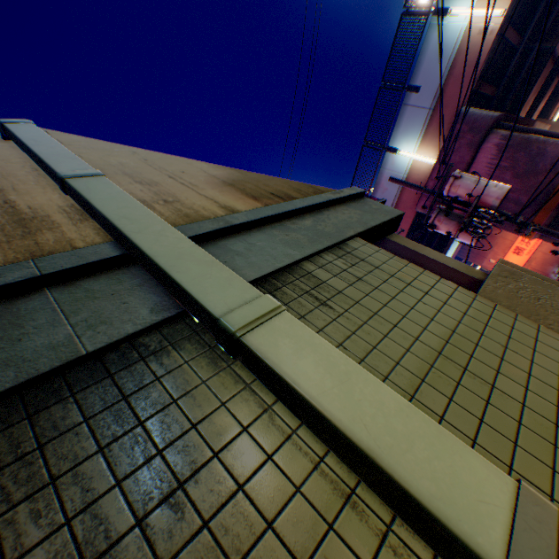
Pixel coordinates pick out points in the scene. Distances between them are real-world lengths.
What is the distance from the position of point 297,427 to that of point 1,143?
4.72m

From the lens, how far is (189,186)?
3.22 meters

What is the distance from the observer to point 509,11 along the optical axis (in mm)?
10720

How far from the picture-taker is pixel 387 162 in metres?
14.2

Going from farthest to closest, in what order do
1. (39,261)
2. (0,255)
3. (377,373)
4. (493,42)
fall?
(493,42), (0,255), (39,261), (377,373)

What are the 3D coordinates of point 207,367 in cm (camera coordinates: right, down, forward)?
(-33, 41, 131)

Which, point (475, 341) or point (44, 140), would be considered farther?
point (44, 140)

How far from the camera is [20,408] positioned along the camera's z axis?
1.04 m

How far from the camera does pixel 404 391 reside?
137cm

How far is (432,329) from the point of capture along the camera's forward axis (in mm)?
1786

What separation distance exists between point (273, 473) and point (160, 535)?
0.37m

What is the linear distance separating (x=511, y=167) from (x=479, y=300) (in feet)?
39.0

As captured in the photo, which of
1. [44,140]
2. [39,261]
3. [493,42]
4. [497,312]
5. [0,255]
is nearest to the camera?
[39,261]

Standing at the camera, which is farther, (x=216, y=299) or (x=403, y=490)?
(x=216, y=299)

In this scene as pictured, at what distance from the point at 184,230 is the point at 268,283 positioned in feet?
2.51

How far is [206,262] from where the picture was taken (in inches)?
61.5

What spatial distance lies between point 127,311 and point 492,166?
13859 mm

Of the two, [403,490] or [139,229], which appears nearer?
[403,490]

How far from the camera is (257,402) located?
3.95 feet

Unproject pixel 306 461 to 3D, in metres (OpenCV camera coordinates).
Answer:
(0.10, 0.67, 1.04)

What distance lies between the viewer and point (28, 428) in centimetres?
99

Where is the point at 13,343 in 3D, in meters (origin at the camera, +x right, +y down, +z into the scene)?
(-1.14, 0.27, 1.22)

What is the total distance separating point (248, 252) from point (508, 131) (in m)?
13.9
